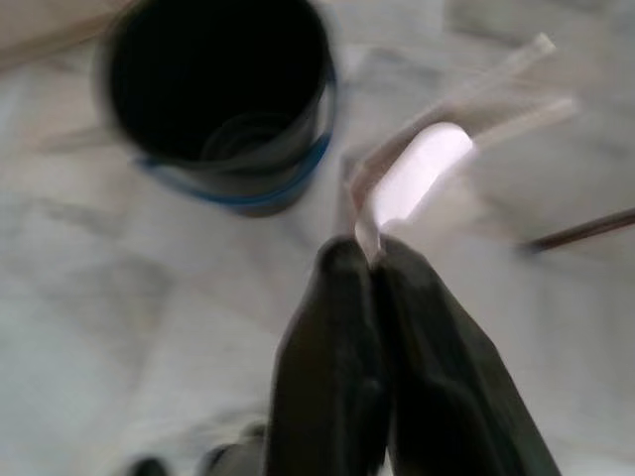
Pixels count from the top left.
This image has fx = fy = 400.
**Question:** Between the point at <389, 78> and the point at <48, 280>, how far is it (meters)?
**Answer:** Between the point at <48, 280> and the point at <389, 78>, the distance is 0.775 m.

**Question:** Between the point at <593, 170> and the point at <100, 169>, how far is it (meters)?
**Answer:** Between the point at <100, 169> and the point at <593, 170>, the distance is 0.970 m.

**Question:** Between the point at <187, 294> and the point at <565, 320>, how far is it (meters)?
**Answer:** Between the point at <565, 320> and the point at <187, 294>, the distance is 0.701 m.

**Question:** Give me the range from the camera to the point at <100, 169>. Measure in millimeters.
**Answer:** Relative to the camera, the point at <100, 169> sits at a depth of 809 mm.

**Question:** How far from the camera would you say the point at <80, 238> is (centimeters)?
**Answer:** Along the camera's viewing axis, the point at <80, 238> is 78.3 cm out.

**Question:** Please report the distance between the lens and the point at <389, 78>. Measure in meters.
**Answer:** The point at <389, 78> appears at a camera distance of 0.801 m.

